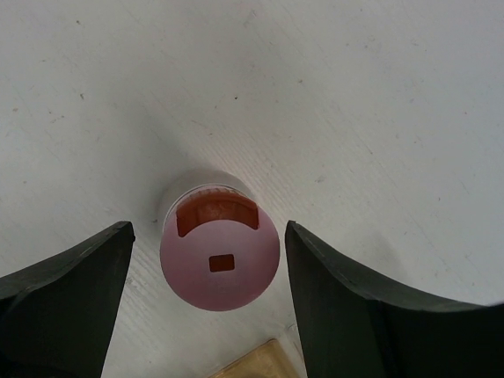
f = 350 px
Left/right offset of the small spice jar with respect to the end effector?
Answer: 0.5 centimeters to the right.
